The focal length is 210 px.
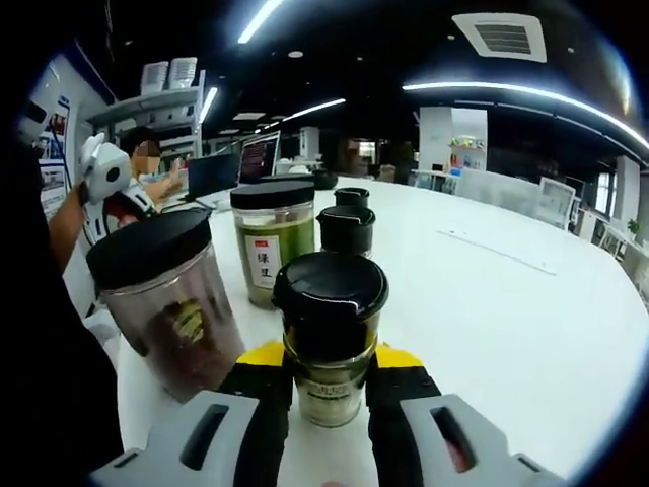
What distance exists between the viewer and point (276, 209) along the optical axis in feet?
0.569

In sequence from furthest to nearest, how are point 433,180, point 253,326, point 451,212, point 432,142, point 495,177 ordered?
point 432,142 > point 433,180 > point 495,177 > point 451,212 > point 253,326

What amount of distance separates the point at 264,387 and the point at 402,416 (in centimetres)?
5.1

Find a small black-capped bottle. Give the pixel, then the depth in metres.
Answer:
(331, 335), 0.068 metres

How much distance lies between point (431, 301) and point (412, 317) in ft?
0.127

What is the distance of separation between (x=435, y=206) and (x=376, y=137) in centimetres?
502.9

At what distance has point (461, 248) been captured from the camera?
348mm

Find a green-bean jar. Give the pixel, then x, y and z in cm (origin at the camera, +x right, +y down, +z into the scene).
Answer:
(272, 244), at (-4.9, 0.0, 18.0)

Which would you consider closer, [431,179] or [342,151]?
[431,179]

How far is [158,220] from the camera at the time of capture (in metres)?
0.101

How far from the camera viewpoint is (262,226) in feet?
0.574

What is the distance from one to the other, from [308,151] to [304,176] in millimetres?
5537

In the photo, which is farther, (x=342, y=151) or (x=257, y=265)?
(x=342, y=151)

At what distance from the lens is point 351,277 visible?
78 millimetres

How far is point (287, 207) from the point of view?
0.177 meters

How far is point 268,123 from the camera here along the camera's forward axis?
489.7cm

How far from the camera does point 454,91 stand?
3.055 m

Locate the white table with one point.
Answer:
(527,335)

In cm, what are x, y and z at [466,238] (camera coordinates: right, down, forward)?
(29.6, -1.2, 38.9)

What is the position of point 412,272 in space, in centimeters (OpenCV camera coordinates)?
(11.6, 3.9, 28.0)

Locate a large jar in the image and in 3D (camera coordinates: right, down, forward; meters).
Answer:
[167,299], at (-0.074, 0.025, 0.075)
